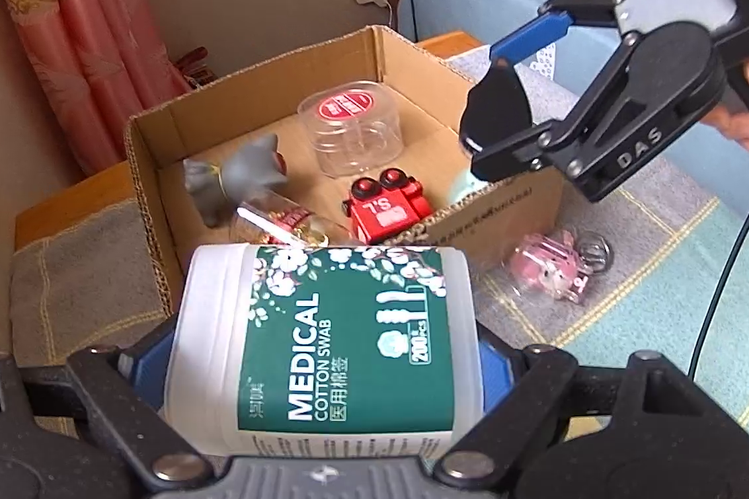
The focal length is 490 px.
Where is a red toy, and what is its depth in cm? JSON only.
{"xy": [383, 205], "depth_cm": 31.3}
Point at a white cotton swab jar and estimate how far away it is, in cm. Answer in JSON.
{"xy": [330, 344], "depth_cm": 11.7}
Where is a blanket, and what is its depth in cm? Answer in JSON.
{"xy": [660, 291], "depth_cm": 27.5}
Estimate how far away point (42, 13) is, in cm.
52.7
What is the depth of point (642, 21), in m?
0.178
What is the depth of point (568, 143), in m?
0.184
